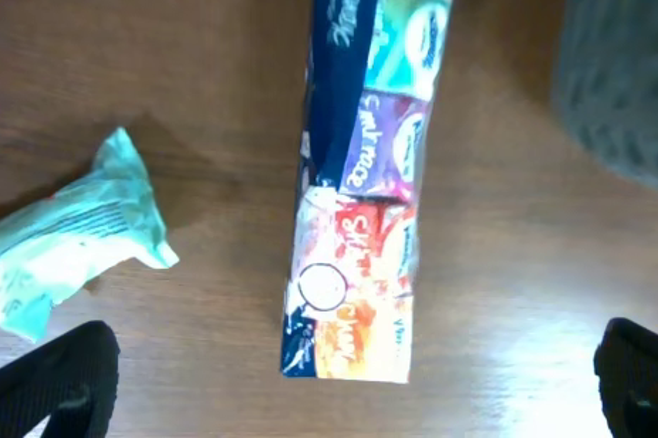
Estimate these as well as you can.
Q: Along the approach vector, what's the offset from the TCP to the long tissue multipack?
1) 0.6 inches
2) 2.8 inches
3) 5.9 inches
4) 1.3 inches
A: 3
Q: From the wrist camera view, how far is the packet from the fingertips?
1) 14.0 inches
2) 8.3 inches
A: 2
